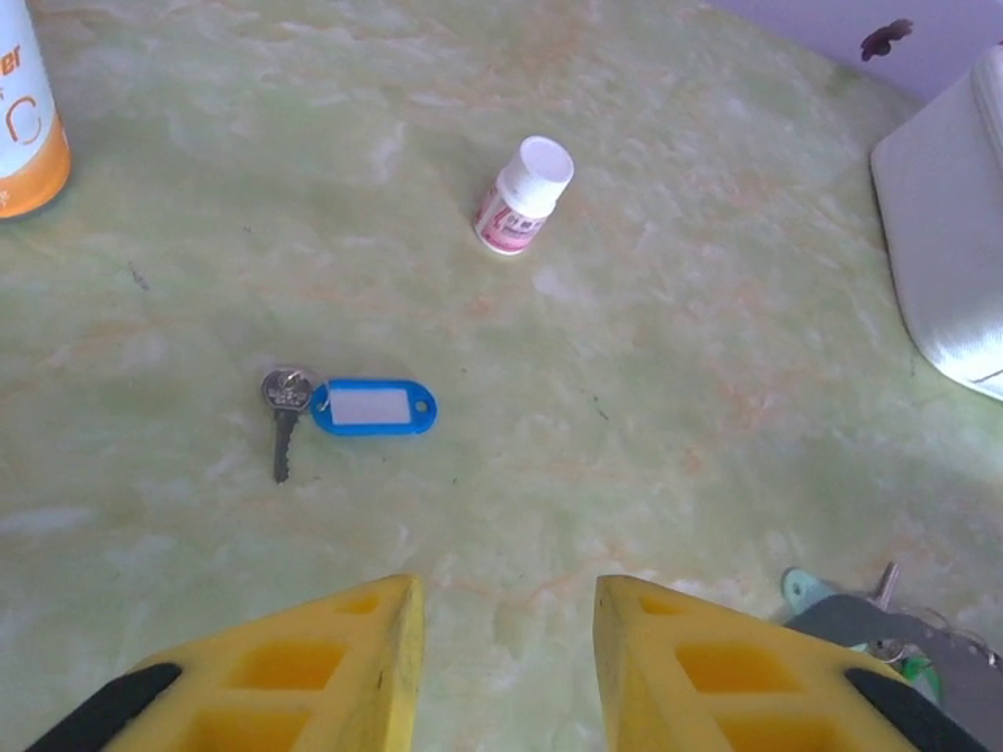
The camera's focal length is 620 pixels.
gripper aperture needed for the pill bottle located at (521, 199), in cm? Around 2.8 centimeters, I'd say.
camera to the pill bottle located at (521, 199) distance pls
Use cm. Depth: 26.2 centimeters.
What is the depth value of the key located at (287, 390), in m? It's about 0.223 meters away.
